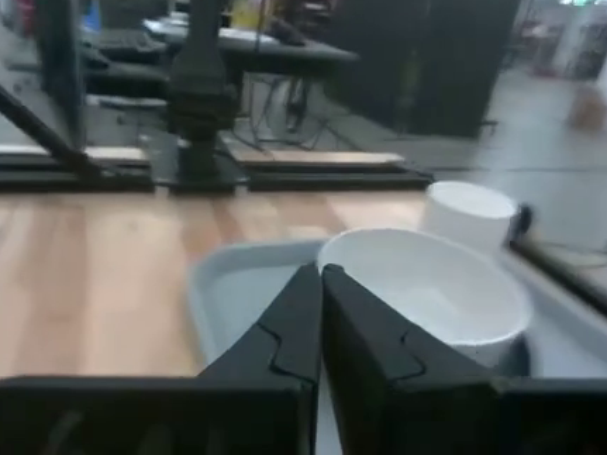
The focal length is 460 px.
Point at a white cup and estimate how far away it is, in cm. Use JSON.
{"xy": [468, 210], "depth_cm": 43.9}
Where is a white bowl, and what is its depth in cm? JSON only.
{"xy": [437, 281], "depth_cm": 39.6}
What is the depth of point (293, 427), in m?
0.036
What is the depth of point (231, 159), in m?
0.669
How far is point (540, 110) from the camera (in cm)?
449.1
